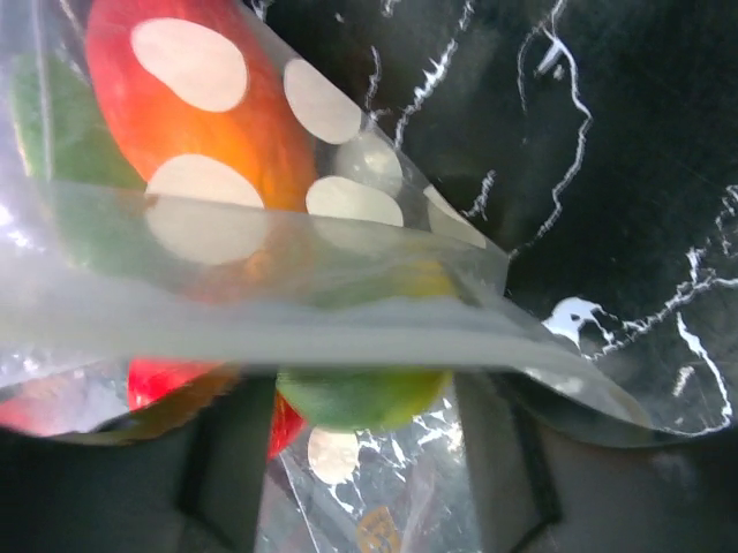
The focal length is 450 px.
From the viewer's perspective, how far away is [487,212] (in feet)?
0.49

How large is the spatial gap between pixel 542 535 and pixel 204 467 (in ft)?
0.18

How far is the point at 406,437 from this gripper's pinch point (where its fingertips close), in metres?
0.09

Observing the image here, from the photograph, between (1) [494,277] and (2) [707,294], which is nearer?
(2) [707,294]

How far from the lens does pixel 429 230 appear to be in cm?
15.7

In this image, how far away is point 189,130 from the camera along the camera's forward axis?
13.3cm

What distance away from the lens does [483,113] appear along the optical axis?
13.9 centimetres

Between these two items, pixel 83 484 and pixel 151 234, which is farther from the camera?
pixel 151 234

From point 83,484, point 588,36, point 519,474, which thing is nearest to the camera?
point 83,484

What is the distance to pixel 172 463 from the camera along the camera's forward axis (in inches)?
2.46

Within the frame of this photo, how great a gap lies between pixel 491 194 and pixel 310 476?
0.714 feet

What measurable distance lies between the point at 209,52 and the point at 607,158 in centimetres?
12.2

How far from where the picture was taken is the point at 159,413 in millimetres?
81

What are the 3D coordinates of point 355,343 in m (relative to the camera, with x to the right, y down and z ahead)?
(-0.005, 0.018, 0.127)

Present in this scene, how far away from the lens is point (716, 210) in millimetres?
114

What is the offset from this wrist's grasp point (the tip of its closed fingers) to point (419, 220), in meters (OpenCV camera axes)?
(0.018, -0.041, 0.009)

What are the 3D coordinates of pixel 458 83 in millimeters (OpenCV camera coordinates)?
(26, -62, 140)

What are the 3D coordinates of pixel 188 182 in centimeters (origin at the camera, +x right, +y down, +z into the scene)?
(-5.6, -3.0, 13.6)

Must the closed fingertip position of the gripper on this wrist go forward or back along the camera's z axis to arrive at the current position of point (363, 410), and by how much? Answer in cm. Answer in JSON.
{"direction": "back", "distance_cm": 2.0}

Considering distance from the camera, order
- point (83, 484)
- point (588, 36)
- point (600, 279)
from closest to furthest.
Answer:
point (83, 484)
point (588, 36)
point (600, 279)

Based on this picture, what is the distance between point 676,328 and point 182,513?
134mm

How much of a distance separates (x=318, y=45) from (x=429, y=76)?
1.87 inches

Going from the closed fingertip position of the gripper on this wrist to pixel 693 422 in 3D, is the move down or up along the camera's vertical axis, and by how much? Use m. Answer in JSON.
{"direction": "down", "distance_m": 0.023}

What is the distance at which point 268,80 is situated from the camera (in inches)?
5.68

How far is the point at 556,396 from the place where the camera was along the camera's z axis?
0.295 feet

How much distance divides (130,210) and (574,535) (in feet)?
0.44

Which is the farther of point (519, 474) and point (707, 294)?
point (707, 294)
